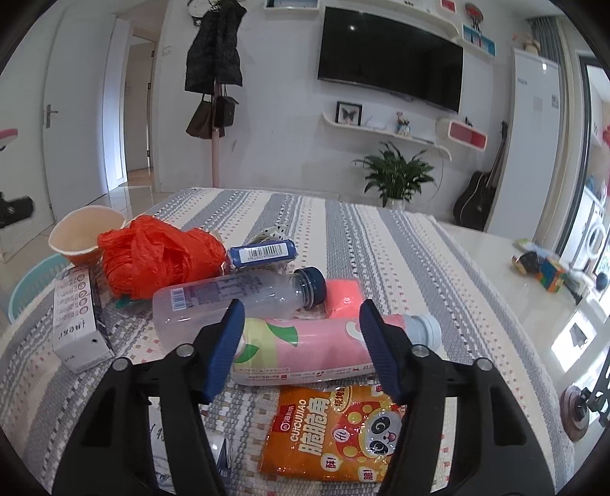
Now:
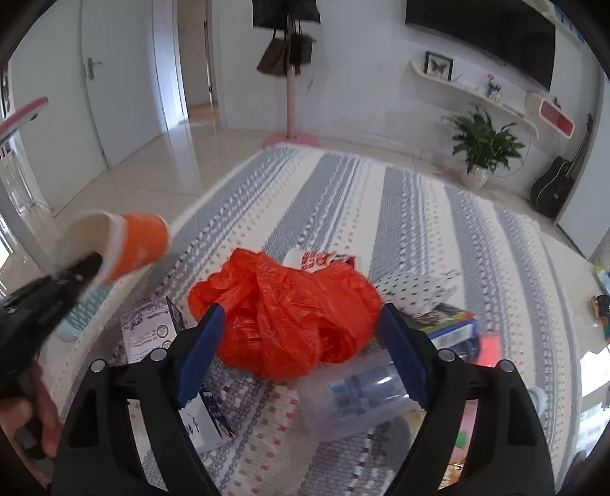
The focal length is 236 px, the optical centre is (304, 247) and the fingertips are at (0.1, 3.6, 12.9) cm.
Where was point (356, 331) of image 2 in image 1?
[194, 256]
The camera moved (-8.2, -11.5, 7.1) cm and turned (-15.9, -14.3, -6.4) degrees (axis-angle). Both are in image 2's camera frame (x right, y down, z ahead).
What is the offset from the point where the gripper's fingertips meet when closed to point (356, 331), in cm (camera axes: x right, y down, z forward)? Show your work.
In image 1: (194, 256)
Lens distortion: small
Without the rotation = (194, 256) rotated by (15.9, 14.3, 6.4) degrees = (261, 182)
Disparity in y = 182 − 331 = -149 px
Pixels from centre = 182 − 247 = -65 px
Depth = (focal length × move down − pixels from centre × move ahead) ÷ disparity = (236 × (-11.5) − (-65) × 7.1) ÷ (-149) = (-2714 − (-461.5)) ÷ (-149) = -2252.5 ÷ (-149) = 15.1 cm
Right of the camera ≈ 3.5 cm
Down from the camera ≈ 5.7 cm
Offset = (right, down, depth) − fingertips = (3.5, 5.7, 15.1) − (0.1, 3.6, 12.9) = (3.4, 2.1, 2.2) cm
Would closing now pinch that exact spot? no
